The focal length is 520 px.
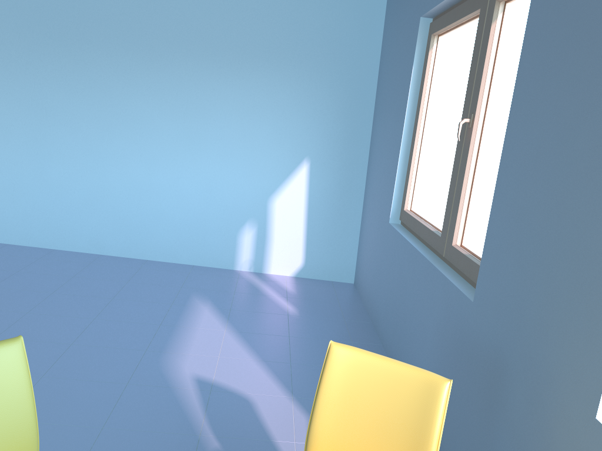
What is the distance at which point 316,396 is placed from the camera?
4.74 ft

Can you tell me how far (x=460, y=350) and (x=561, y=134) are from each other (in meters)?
0.92

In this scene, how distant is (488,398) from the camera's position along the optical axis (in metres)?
1.72

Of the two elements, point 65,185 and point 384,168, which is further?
point 65,185

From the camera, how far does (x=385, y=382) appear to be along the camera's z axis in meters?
1.38

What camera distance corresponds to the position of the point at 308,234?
4347 mm

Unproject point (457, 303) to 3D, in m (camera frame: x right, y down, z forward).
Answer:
(0.62, 0.31, 2.08)

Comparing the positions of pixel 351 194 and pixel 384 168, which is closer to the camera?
pixel 384 168

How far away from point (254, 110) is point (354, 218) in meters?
1.21

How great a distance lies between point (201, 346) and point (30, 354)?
85 cm

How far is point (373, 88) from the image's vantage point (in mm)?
4291

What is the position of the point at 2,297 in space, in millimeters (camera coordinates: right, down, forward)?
(-1864, 449, 3252)

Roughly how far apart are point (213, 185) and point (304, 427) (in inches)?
96.9

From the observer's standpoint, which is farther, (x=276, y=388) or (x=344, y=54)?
(x=344, y=54)

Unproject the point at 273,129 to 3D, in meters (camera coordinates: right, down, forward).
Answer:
(-0.23, -0.79, 4.27)

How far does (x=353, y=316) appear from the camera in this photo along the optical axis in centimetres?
364

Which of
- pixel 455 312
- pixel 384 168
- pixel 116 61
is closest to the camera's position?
pixel 455 312

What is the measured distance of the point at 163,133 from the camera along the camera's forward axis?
4.22m

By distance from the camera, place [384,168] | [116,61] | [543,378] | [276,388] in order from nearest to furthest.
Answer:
[543,378] → [276,388] → [384,168] → [116,61]

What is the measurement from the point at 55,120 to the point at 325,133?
2169mm

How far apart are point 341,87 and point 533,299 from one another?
3099 mm

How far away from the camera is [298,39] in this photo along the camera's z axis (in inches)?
166

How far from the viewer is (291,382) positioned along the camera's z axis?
2631 mm
